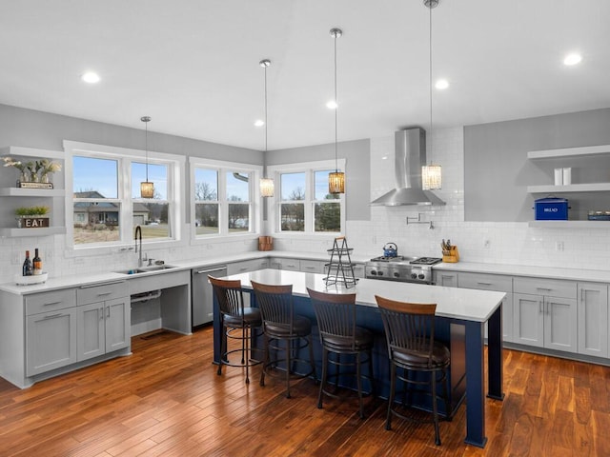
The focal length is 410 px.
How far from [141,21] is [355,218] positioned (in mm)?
4500

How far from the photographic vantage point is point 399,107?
15.2 ft

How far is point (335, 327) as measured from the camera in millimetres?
3193

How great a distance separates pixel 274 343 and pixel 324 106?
259cm

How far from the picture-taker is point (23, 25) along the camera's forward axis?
2.59 metres

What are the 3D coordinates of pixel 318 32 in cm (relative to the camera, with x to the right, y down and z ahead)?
(9, -132, 278)

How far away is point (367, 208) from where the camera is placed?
641cm

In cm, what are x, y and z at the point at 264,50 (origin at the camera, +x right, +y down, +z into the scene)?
(-30, -132, 307)

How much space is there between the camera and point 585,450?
8.93 ft

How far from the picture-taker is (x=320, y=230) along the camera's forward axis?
707 cm

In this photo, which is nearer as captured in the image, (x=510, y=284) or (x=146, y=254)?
(x=510, y=284)

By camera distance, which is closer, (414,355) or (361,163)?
(414,355)

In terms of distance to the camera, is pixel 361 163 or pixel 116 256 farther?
pixel 361 163

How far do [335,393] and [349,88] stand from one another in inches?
110

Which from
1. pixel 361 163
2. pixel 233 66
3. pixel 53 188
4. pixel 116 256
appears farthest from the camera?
pixel 361 163

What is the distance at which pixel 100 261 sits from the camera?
5.04 metres

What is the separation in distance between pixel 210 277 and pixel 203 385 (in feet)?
3.24

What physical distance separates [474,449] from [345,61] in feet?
9.69

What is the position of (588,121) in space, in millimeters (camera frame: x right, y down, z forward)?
(3224, -1219, 4707)

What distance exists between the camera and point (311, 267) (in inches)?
245

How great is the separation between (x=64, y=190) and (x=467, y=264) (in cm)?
475

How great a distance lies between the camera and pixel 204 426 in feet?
10.1

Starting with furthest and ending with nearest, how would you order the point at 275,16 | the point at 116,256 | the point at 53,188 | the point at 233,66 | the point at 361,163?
1. the point at 361,163
2. the point at 116,256
3. the point at 53,188
4. the point at 233,66
5. the point at 275,16
